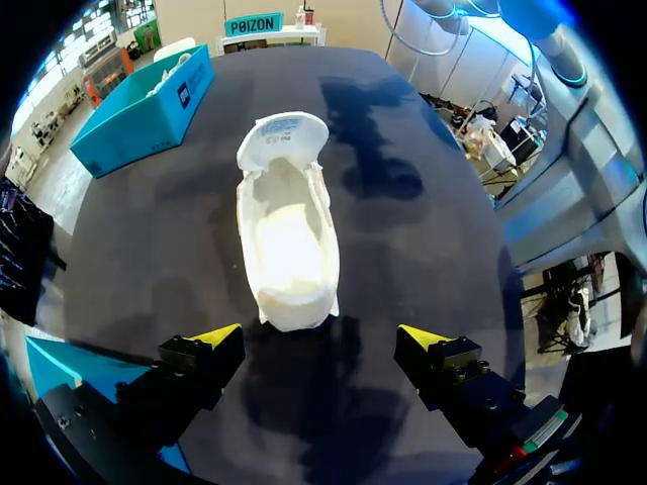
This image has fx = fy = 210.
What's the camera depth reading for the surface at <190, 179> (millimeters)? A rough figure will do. Approx. 304mm
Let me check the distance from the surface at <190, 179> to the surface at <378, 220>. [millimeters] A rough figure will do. Approx. 317mm
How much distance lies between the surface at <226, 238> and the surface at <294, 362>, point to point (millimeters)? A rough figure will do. Approx. 183mm
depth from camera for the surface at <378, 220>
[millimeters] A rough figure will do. Approx. 304mm
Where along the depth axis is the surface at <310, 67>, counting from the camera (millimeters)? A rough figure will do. Approx. 494mm
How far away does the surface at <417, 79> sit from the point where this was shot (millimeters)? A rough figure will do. Approx. 1589mm
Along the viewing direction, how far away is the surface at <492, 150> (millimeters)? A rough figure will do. Approx. 1439mm
